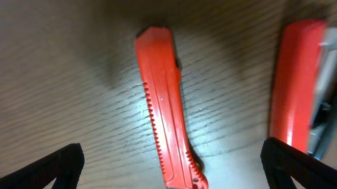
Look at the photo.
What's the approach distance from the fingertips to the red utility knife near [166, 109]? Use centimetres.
3.0 cm
